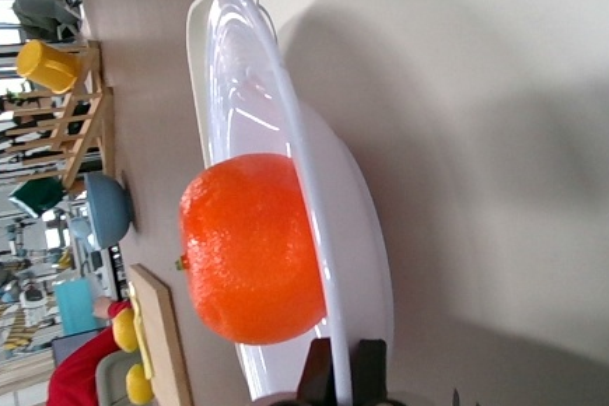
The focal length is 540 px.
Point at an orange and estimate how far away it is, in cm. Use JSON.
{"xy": [249, 249], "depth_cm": 18.0}
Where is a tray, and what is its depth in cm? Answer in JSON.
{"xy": [606, 111], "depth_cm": 12.2}
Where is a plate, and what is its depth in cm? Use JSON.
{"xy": [286, 97], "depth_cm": 14.7}
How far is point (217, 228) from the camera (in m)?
0.185
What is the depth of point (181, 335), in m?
0.690
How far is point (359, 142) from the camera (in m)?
0.218
